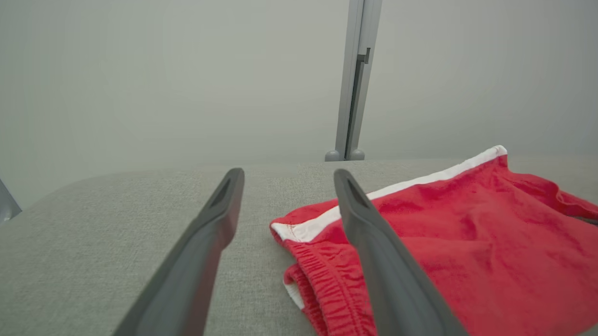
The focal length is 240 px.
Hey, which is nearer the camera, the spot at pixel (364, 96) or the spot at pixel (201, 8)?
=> the spot at pixel (201, 8)
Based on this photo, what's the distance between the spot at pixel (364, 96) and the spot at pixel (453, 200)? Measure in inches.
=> 15.0 inches
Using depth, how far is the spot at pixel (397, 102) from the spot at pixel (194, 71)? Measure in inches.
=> 19.5 inches
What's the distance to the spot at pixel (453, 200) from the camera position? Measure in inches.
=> 10.7 inches
